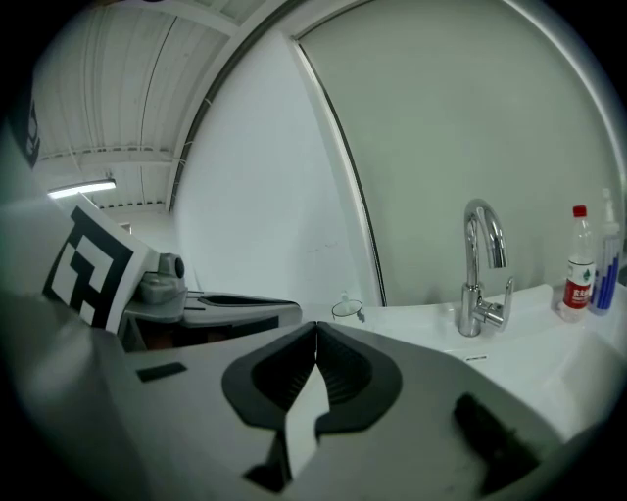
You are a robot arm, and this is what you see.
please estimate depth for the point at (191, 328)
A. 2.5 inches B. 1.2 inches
A
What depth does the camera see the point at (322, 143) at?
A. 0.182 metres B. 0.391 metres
B
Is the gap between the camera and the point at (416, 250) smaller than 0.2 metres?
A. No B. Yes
A
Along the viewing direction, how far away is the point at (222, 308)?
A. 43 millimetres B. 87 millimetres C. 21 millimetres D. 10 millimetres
B
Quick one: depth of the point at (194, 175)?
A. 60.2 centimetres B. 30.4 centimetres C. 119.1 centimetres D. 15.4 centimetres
C
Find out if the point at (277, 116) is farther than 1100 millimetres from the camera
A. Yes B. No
B
